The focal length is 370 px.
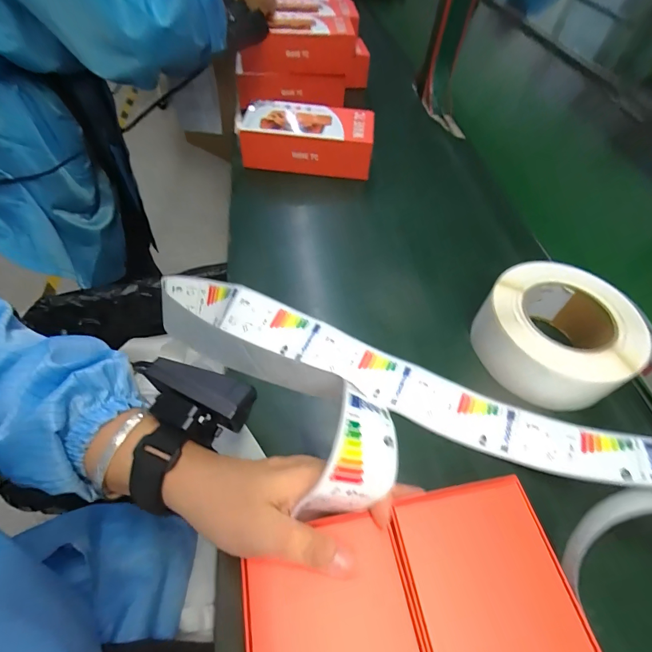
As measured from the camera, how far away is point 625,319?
331mm

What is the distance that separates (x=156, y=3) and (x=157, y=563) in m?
0.56

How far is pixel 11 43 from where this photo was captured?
0.45 metres

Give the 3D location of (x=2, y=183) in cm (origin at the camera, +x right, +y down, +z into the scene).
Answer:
(-49.2, -21.6, 57.0)

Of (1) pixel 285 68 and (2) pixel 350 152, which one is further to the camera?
(1) pixel 285 68

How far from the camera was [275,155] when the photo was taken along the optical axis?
0.52 meters

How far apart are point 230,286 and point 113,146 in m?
0.56

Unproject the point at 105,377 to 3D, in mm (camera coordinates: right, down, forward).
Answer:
(-146, 34, 248)

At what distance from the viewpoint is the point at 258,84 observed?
661 millimetres

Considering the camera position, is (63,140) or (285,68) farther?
(285,68)

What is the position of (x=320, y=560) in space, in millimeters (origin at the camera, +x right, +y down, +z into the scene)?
(-3, 128, 205)

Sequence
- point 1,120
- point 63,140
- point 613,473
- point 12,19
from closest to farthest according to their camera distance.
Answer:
point 613,473
point 12,19
point 1,120
point 63,140

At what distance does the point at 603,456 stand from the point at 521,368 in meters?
0.09

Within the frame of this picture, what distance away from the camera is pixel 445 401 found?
34.5 centimetres

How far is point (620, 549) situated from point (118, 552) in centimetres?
41.9

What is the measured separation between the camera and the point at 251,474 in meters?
0.22

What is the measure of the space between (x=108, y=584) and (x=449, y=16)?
0.86 meters

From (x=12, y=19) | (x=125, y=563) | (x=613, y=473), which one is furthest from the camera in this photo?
(x=12, y=19)

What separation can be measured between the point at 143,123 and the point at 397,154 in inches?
33.87

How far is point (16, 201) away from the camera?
58.8 centimetres

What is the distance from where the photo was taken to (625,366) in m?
0.31

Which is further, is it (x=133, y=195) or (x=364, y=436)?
(x=133, y=195)

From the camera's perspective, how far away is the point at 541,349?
0.32 metres
